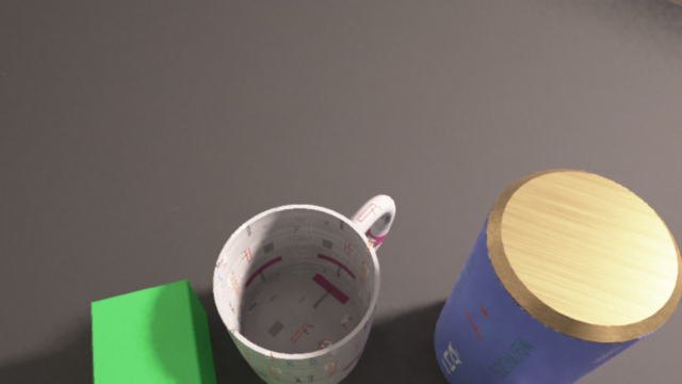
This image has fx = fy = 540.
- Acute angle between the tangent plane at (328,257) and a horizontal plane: 87 degrees
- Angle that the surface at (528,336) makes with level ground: 90 degrees
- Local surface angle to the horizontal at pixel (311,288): 0 degrees
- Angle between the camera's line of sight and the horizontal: 57 degrees
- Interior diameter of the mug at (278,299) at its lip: 67 mm
